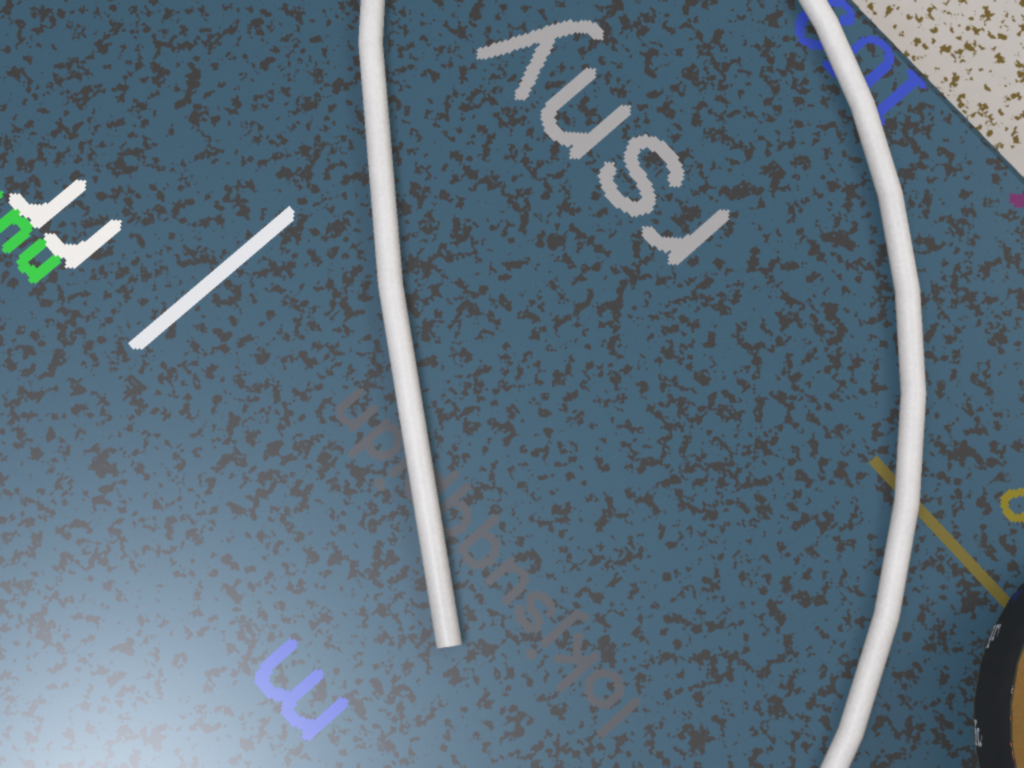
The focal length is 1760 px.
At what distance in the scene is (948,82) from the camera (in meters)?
1.323

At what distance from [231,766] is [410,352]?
9.0cm

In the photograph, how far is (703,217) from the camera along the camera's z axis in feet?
1.213

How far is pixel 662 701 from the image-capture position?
1.159 feet

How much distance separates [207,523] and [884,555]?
0.137 m

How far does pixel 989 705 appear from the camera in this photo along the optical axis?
1.108 ft

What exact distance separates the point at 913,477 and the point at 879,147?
69 millimetres

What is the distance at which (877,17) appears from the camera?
4.368ft

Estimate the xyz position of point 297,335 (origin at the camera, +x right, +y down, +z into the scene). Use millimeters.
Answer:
(-44, -10, 365)

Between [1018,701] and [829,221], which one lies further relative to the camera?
[829,221]

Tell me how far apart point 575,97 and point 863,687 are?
0.445ft

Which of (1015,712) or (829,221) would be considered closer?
(1015,712)

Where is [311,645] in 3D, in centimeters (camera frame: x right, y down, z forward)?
(-4.0, 5.3, 35.5)

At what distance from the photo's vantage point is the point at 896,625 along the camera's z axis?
1.156 ft

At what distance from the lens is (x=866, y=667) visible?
1.148 feet

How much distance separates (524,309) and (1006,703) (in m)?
0.123

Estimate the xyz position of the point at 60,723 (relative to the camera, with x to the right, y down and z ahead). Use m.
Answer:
(-0.090, 0.068, 0.352)

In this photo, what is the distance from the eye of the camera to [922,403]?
1.177 feet

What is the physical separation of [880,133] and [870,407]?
57 millimetres

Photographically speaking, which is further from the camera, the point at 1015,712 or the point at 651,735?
the point at 651,735

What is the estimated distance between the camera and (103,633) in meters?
0.355
